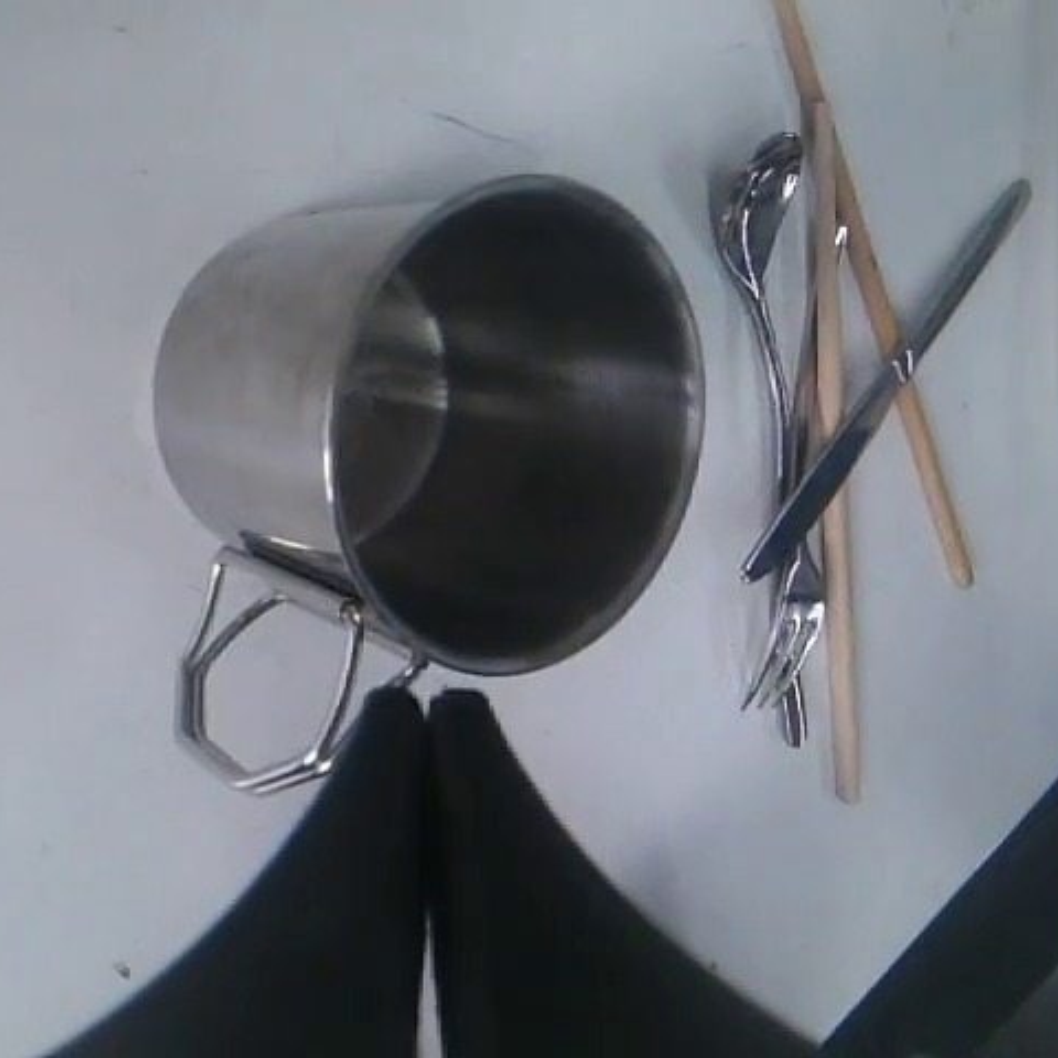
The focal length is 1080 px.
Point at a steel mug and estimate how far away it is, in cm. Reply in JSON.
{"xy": [428, 406], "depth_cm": 25.3}
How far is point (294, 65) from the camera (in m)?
0.237
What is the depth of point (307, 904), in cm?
7.6
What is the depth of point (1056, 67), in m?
0.408
